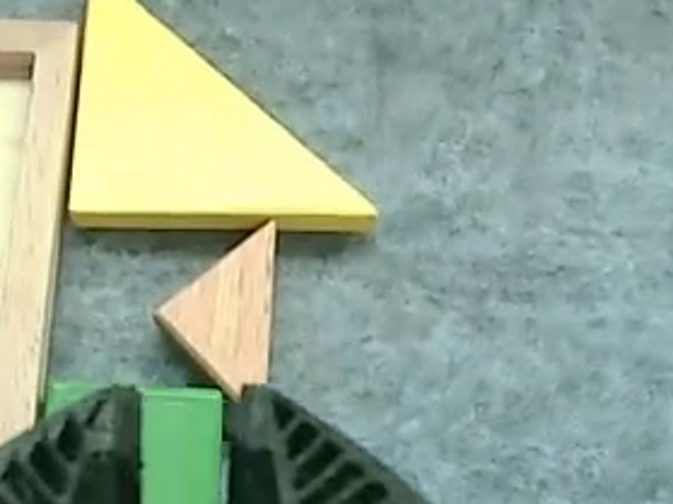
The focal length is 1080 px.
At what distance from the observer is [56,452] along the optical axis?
0.111 meters

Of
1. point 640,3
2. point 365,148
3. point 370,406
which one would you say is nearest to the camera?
point 370,406

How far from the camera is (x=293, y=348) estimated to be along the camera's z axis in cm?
23.6

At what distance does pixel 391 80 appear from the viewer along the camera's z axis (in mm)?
268

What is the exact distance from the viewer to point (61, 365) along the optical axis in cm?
22.8

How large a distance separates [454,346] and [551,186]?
0.047m

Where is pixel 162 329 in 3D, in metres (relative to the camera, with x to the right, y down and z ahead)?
(-0.037, 0.016, 0.228)

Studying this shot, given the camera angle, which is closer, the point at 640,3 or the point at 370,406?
the point at 370,406

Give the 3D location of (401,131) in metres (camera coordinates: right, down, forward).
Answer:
(0.015, -0.029, 0.263)

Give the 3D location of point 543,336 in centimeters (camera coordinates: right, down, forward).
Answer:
(4.5, 1.8, 24.4)

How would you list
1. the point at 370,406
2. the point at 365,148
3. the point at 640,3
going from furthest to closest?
the point at 640,3, the point at 365,148, the point at 370,406

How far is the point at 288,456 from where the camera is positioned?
11.5 cm

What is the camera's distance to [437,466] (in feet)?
0.750

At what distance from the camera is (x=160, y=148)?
243 mm

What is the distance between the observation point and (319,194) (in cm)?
24.1

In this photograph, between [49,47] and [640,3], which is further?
[640,3]

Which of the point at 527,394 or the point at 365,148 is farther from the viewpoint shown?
the point at 365,148

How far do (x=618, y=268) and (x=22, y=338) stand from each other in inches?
5.19

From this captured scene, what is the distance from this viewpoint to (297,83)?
26.6cm

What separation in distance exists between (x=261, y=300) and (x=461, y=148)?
66 mm

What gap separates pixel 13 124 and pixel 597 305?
0.454ft

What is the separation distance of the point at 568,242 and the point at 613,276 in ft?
0.040

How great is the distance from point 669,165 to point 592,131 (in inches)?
0.75
